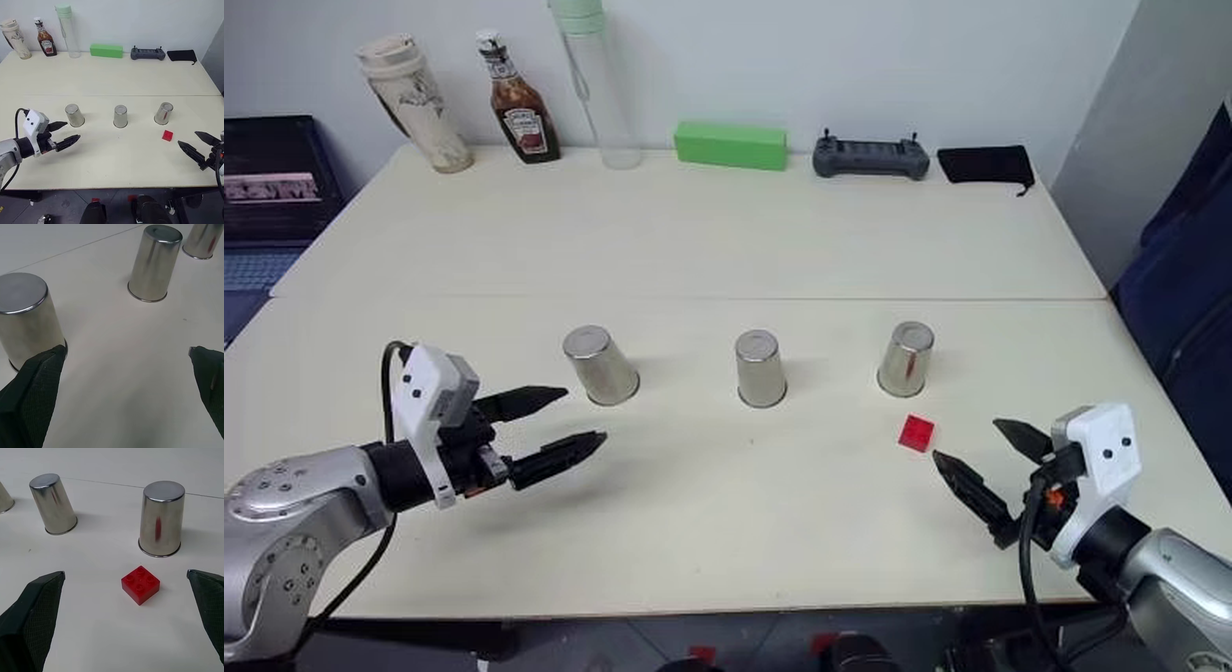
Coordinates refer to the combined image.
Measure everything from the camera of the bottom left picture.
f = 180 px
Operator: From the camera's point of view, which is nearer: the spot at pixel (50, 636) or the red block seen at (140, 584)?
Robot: The spot at pixel (50, 636).
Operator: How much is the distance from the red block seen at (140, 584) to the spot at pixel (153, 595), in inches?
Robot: ~1.0 in.
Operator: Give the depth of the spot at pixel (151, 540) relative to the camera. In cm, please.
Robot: ~23.3 cm.
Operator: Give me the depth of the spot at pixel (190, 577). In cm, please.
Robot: ~10.3 cm.
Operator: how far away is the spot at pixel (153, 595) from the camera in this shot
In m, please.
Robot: ~0.206 m.
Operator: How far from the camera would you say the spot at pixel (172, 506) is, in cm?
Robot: ~20.0 cm.
